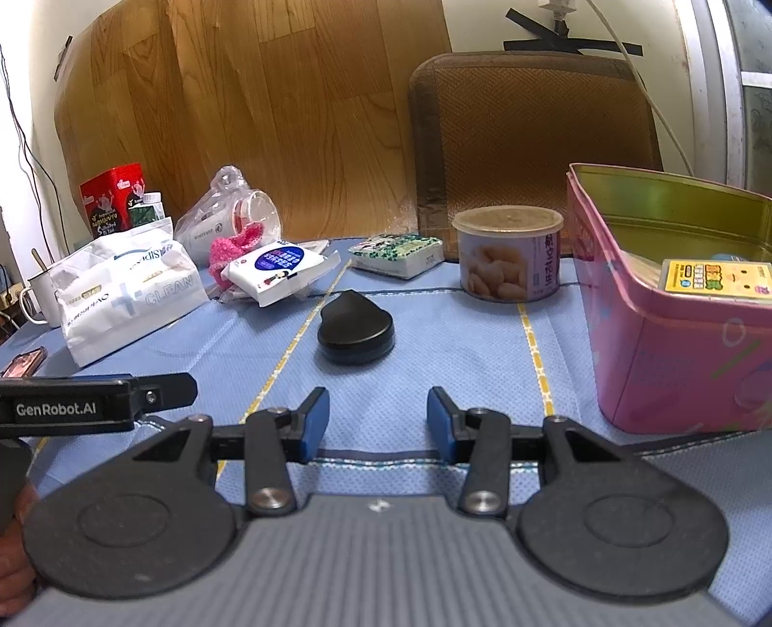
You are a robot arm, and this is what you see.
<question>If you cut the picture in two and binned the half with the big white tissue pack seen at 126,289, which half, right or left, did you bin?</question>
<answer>Left.</answer>
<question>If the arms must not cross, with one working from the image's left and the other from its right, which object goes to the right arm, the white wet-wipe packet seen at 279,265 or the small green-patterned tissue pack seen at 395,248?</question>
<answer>The small green-patterned tissue pack.</answer>
